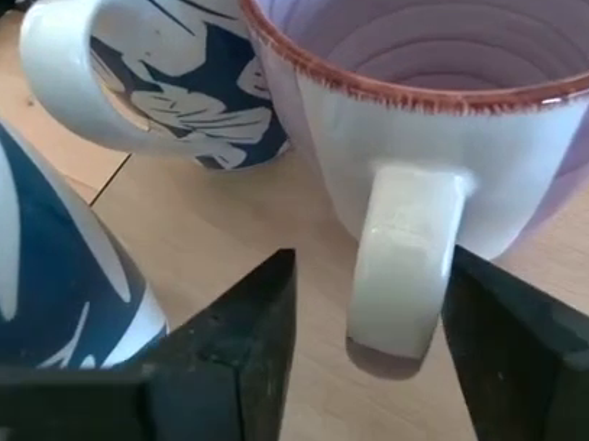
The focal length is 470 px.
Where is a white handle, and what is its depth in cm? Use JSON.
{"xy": [418, 194], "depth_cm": 8.1}
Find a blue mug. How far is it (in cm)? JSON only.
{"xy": [0, 284], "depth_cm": 8.0}
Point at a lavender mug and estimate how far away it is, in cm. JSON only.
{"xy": [463, 48], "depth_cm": 14.0}
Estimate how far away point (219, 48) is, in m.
0.126
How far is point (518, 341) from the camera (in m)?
0.071
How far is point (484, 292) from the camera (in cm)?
8.1
